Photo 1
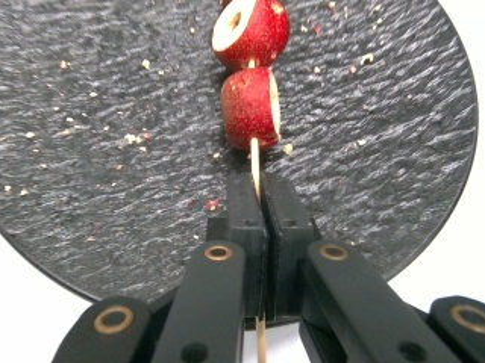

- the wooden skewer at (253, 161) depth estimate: 10.4 cm
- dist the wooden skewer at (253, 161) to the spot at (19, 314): 10.1 cm
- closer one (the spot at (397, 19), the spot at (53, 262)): the spot at (53, 262)
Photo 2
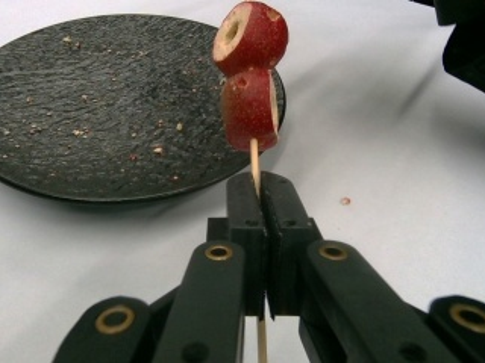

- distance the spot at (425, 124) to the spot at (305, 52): 12.9 cm
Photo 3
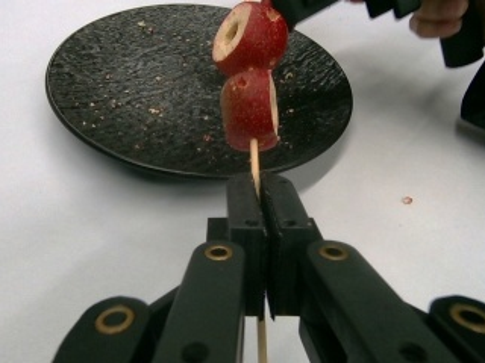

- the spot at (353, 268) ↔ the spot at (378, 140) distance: 19.9 cm
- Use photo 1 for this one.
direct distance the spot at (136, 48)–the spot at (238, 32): 6.3 cm
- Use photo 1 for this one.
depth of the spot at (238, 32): 10.8 cm
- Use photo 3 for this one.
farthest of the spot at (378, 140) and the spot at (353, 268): the spot at (378, 140)
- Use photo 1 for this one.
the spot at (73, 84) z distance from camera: 13.4 cm
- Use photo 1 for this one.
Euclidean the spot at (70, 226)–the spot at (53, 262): 1.3 cm
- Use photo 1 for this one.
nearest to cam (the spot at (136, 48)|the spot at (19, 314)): the spot at (19, 314)
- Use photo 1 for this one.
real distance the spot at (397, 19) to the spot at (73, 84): 15.0 cm
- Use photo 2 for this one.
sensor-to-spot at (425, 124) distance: 26.3 cm
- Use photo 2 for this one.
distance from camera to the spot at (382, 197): 20.8 cm
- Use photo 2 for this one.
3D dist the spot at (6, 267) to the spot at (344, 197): 18.5 cm
